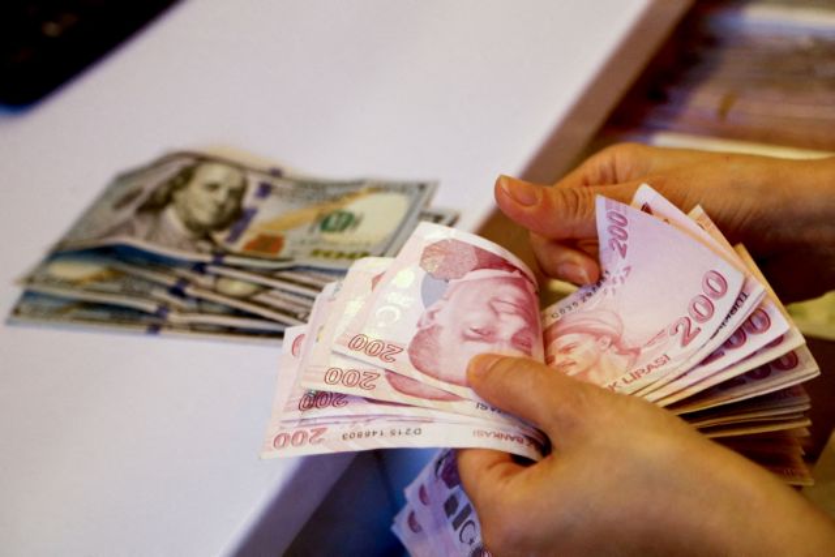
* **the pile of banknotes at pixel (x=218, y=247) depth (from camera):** 56 centimetres
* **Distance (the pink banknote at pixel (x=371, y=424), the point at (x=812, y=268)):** 22 centimetres
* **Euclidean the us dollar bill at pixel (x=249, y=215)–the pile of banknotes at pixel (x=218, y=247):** 3 centimetres
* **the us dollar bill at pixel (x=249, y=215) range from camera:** 58 centimetres
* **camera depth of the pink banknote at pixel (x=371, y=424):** 43 centimetres
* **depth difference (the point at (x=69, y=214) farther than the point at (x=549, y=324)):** 13 centimetres
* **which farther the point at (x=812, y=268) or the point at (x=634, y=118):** The point at (x=634, y=118)
